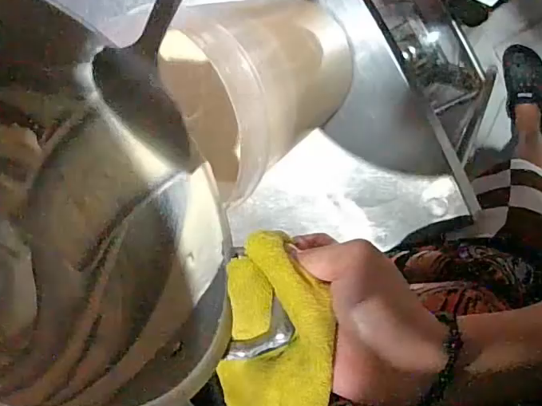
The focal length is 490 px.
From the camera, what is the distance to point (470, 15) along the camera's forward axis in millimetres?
1062

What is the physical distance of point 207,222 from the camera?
1.063 feet

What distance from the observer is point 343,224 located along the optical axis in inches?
22.29

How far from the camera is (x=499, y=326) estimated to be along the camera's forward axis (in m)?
0.228

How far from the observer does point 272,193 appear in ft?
1.989

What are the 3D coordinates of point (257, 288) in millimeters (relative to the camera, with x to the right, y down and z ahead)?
(-7, 47, 268)

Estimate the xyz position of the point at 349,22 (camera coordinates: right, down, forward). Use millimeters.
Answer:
(81, -180, 465)

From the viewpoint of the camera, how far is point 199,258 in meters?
0.316

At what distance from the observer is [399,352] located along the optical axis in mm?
225

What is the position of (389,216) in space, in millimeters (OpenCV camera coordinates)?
(131, 16, 532)

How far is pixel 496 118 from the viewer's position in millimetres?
1136

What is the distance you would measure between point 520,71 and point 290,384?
108.4cm

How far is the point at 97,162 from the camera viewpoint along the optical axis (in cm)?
37.2
